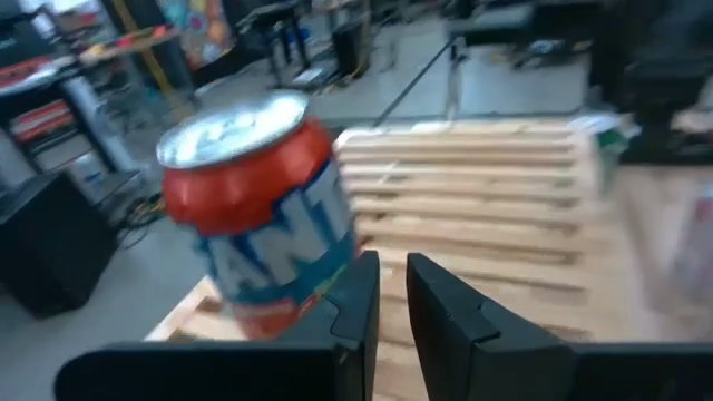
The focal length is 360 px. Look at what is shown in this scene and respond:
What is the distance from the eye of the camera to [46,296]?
5.902ft

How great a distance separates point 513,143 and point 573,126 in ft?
0.20

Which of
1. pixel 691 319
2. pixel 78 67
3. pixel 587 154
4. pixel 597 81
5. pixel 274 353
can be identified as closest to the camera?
pixel 274 353

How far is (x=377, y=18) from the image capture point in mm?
5277

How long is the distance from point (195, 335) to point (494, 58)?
13.646ft

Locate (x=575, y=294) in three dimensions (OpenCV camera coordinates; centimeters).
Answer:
(11.1, 4.7, 18.4)

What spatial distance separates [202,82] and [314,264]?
18.703 feet

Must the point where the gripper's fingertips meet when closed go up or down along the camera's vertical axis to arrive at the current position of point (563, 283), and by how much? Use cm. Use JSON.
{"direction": "down", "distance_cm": 2.3}

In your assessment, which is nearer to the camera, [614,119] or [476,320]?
[476,320]

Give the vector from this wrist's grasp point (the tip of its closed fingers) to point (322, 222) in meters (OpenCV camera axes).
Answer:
(-0.024, -0.012, 0.023)

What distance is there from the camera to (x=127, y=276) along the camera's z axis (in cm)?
202.2

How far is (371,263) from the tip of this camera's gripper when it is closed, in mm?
16

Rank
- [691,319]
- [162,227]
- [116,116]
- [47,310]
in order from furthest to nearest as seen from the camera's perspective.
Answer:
[116,116] > [162,227] > [47,310] > [691,319]

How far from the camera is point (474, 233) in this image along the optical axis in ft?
0.77

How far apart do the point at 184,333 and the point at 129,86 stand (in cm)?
424.2

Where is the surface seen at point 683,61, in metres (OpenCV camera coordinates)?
(0.398, -0.175, 0.440)

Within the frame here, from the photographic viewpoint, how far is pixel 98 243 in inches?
84.08

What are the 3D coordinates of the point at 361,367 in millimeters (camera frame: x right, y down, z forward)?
(0, 25, 56)

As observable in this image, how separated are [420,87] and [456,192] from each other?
3.47m

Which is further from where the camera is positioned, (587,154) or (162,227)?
(162,227)

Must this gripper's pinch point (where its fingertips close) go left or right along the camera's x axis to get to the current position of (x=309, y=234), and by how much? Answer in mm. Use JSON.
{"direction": "left", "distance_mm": 28}

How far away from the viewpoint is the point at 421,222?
0.868 ft

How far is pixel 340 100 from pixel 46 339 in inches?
113.78

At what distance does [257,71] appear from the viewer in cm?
512.3

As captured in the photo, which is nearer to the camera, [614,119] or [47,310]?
[614,119]

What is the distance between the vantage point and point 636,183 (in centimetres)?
49.9

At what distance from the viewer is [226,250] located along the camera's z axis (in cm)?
12.6
